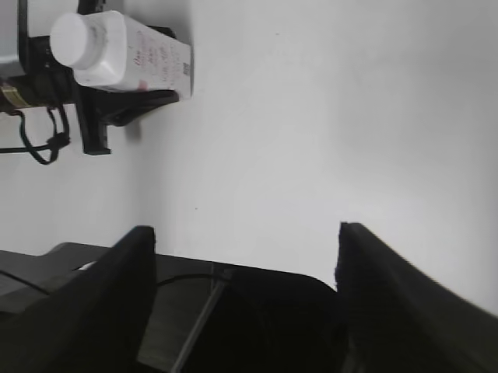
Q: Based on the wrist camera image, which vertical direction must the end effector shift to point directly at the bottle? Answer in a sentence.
Go up.
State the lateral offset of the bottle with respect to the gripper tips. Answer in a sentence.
My estimate is 9.2 centimeters to the left.
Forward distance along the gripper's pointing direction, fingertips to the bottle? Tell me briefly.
Roughly 21.8 centimeters.
